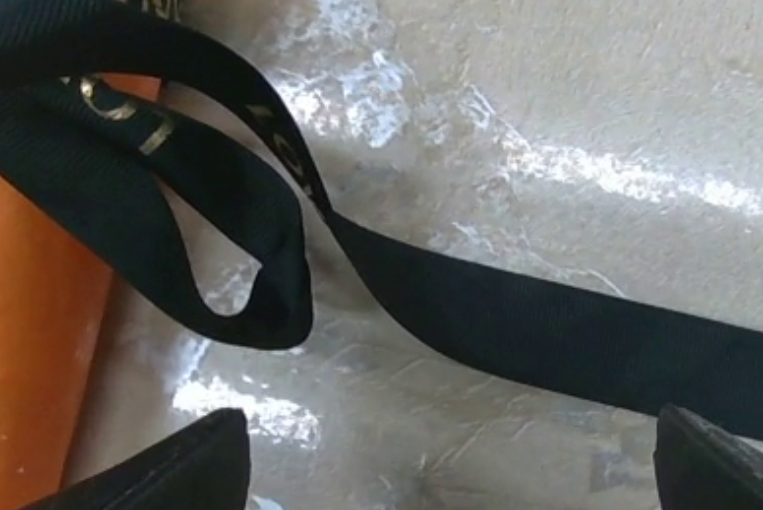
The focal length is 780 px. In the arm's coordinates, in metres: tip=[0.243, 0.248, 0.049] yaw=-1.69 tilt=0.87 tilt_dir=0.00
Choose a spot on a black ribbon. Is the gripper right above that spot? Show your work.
Black ribbon: pixel (46, 14)
Spot straight below the gripper: (471, 405)
Offset right in the image ≈ -0.056 m
Offset up in the image ≈ 0.066 m
Image right, in the arm's axes = (cos(yaw), sin(yaw)) = (cos(-1.69), sin(-1.69)) = (-0.119, -0.993)
Image up, in the arm's axes = (-sin(yaw), cos(yaw)) = (0.993, -0.119)
Move = offset right × image right + offset up × image up = -0.056 × (-0.119, -0.993) + 0.066 × (0.993, -0.119) = (0.072, 0.048) m
Target = tip + move = (0.243, 0.248) + (0.072, 0.048) = (0.315, 0.296) m
Distance to move = √(0.072² + 0.048²) = 0.087 m
Lined up (within 0.02 m)? 0.087 ≥ 0.02, so no
